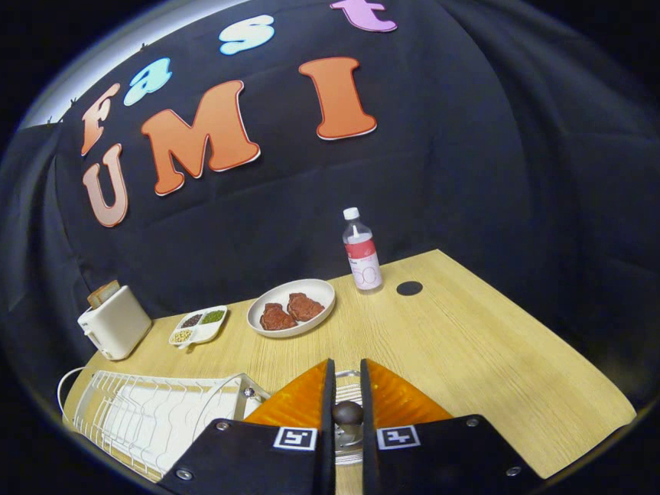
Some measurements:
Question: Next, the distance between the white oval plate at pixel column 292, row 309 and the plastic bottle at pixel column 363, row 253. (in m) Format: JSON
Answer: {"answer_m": 0.197}

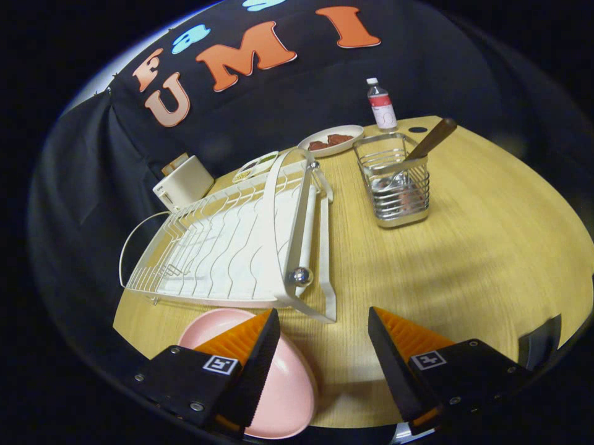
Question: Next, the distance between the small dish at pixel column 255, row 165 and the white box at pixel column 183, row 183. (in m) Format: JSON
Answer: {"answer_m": 0.264}

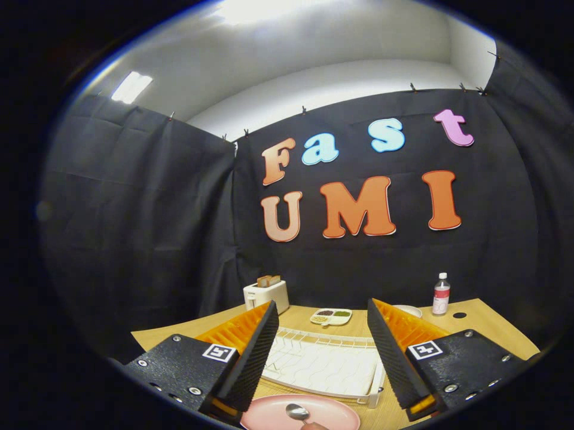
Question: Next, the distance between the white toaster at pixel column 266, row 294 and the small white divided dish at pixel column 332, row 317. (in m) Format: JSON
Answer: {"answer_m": 0.281}

